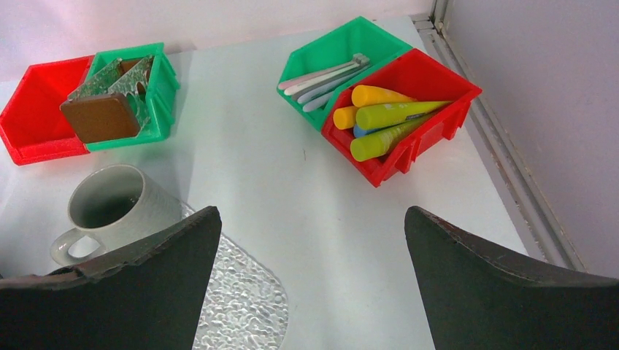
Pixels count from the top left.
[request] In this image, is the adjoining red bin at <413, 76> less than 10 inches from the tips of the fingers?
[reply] no
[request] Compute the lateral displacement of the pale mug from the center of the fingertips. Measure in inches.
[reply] left 10.0
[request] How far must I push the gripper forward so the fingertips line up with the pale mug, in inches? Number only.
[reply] 6.4
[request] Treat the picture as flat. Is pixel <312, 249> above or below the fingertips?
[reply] below
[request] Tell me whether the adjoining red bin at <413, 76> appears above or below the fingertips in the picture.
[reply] above
